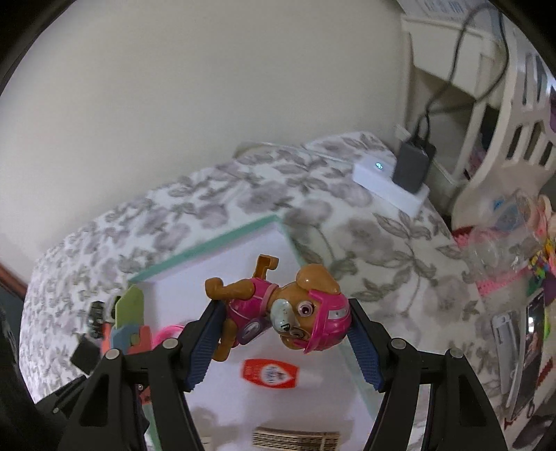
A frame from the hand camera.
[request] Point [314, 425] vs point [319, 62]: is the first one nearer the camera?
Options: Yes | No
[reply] Yes
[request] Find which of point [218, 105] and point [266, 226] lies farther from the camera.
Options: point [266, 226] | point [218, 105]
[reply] point [218, 105]
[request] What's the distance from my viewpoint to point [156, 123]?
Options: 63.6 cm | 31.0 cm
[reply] 31.0 cm
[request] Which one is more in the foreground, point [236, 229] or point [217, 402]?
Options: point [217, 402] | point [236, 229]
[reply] point [217, 402]
